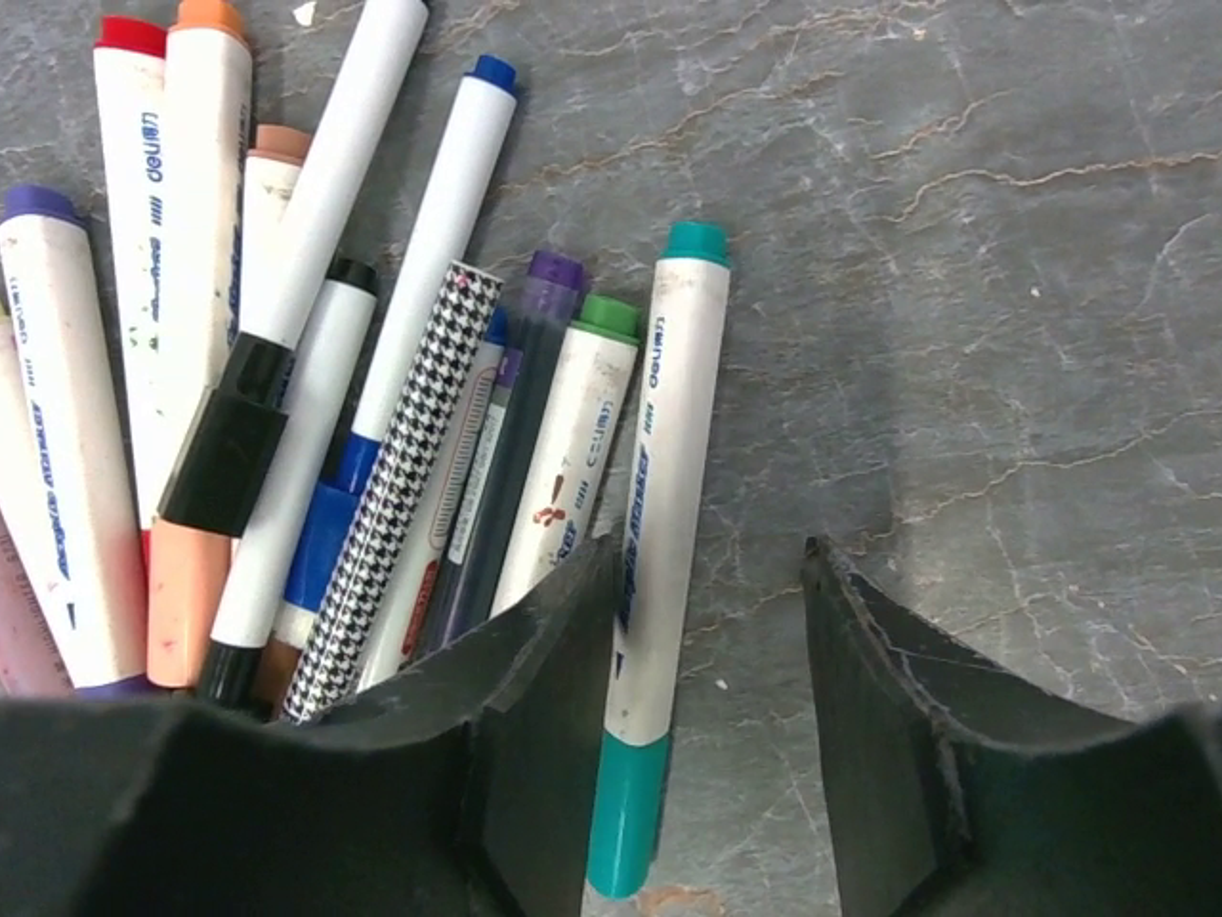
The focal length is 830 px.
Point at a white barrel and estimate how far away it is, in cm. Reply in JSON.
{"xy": [50, 281], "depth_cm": 14.9}
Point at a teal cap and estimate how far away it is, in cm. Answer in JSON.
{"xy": [629, 763], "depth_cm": 14.8}
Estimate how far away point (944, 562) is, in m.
0.152
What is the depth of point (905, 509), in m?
0.152
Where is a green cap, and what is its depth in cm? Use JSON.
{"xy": [606, 319], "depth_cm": 14.5}
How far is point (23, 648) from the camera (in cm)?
15.8
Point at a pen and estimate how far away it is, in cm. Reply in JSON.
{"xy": [690, 268], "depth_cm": 14.1}
